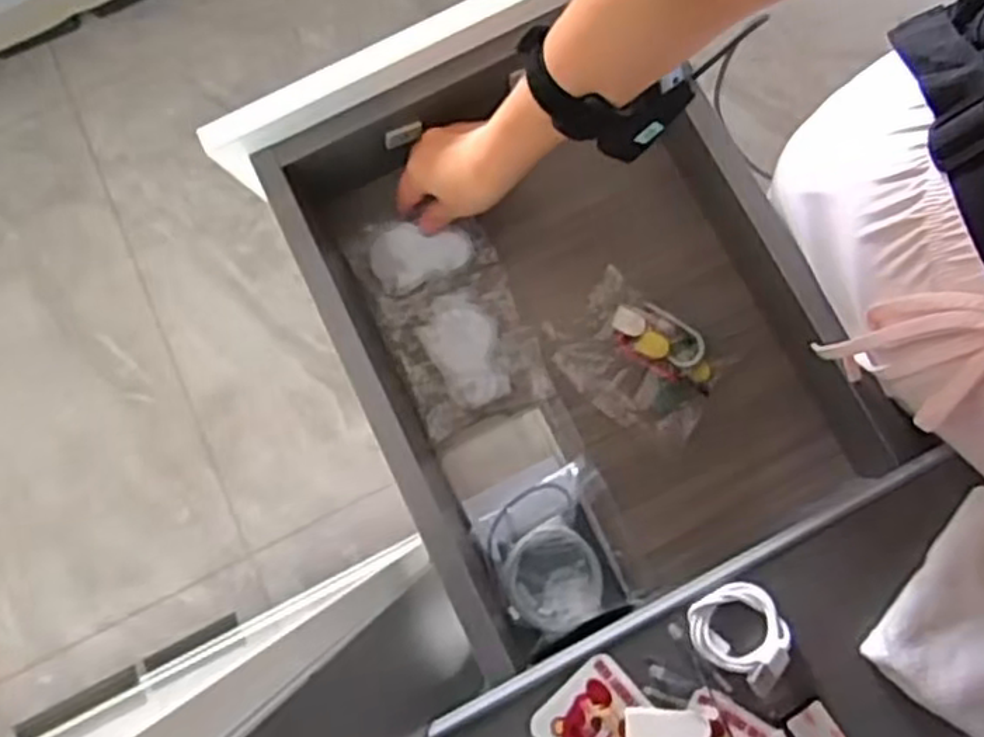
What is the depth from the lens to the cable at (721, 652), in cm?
45.3
